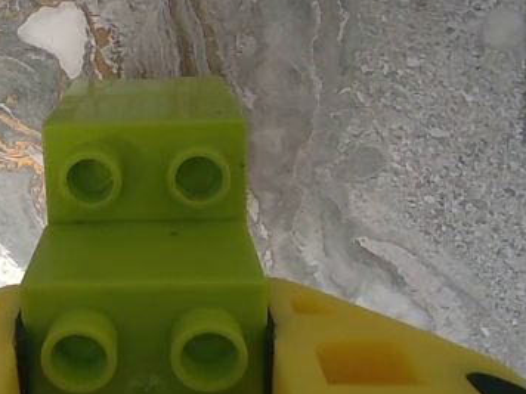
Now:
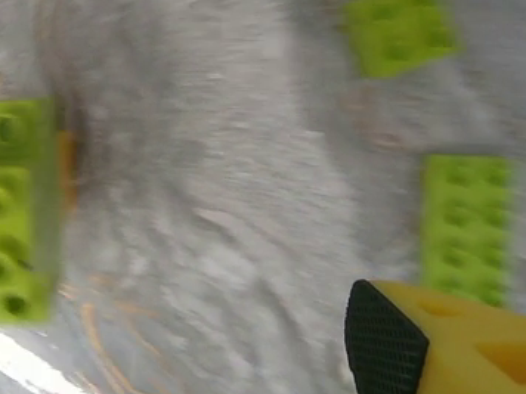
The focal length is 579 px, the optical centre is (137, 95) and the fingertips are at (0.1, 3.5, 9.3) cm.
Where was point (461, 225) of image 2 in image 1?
out of view
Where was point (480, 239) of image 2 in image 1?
out of view
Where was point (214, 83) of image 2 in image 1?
[412, 72]
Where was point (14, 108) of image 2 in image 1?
[205, 136]
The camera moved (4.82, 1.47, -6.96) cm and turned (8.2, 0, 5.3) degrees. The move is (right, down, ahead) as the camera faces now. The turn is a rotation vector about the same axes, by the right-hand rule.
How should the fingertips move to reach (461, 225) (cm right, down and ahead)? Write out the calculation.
Same point in image 1: out of view, so can't triangulate
Depth ≈ 22.5 cm
Right of the camera = (x − centre x) × depth ÷ focal length = (461 − 137) × 22.5 ÷ 579 = 12.6 cm
Down from the camera = (y − centre y) × depth ÷ focal length = (225 − 95) × 22.5 ÷ 579 = 5.1 cm
From the fingertips = (right, down, depth) − fingertips = (12.6, 5.1, 22.5) − (0.1, 3.5, 9.3) = (12.5, 1.6, 13.2) cm
Between the fingers? no
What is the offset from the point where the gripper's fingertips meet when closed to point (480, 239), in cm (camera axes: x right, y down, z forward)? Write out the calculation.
Same point in image 1: out of view, so can't triangulate
Depth ≈ 22.5 cm
Right of the camera ≈ 13.5 cm
Down from the camera ≈ 5.7 cm
From the fingertips = (right, down, depth) − fingertips = (13.5, 5.7, 22.5) − (0.1, 3.5, 9.3) = (13.4, 2.2, 13.2) cm
Between the fingers? no
